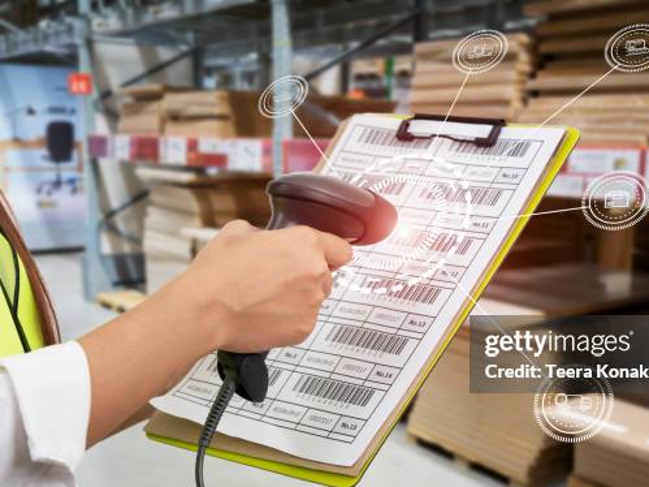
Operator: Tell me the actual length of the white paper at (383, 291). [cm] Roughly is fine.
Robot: Roughly 28 centimetres.
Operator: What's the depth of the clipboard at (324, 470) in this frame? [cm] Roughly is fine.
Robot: 76 centimetres from the camera.
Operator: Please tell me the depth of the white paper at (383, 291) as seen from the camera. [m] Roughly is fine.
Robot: 0.81 metres.
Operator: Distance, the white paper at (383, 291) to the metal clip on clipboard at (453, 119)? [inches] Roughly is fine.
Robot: My estimate is 6 inches.
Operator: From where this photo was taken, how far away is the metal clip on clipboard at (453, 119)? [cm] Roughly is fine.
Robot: Around 84 centimetres.
